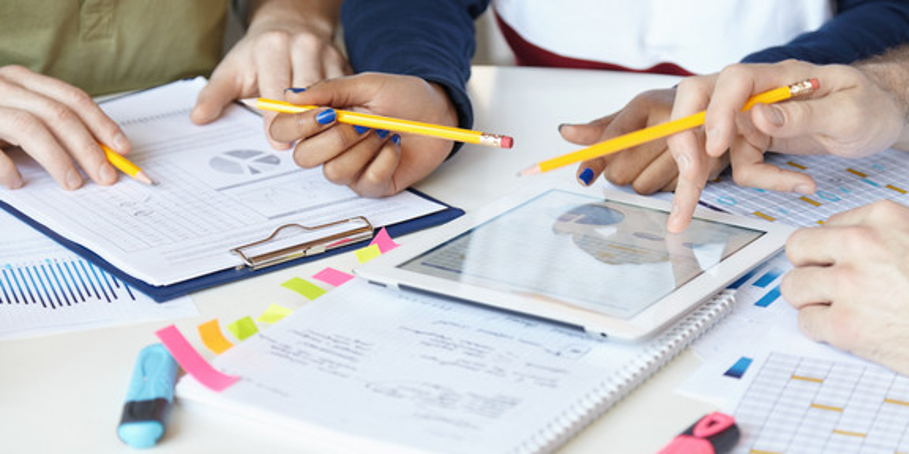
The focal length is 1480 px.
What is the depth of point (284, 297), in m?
0.872
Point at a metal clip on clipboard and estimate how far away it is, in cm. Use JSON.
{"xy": [306, 245], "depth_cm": 92.2}
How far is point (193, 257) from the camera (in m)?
0.908
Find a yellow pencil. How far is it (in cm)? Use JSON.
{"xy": [662, 130], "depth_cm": 91.2}
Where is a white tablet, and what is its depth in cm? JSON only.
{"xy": [583, 259], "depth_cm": 86.4}
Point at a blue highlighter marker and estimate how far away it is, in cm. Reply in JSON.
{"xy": [149, 398], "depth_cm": 75.2}
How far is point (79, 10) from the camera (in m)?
1.257
